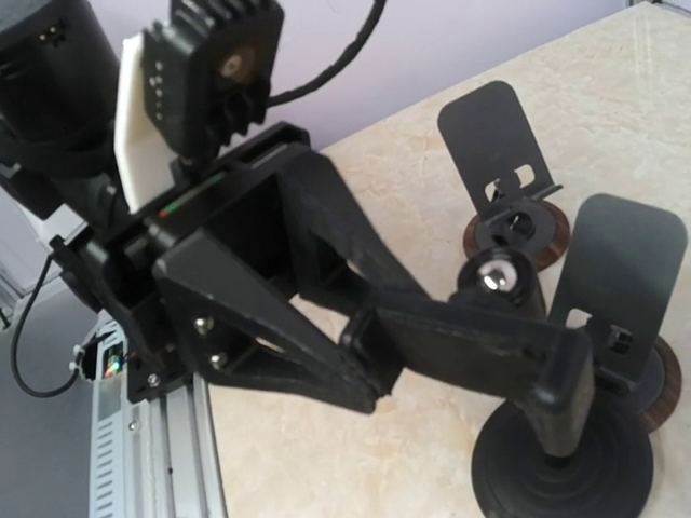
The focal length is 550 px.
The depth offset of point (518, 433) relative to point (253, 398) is -12.1 centimetres.
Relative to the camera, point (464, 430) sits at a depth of 36.7 centimetres.
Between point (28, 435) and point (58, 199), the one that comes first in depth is point (58, 199).
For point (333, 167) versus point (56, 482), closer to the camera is point (333, 167).
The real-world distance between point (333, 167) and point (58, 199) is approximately 17.0 centimetres.
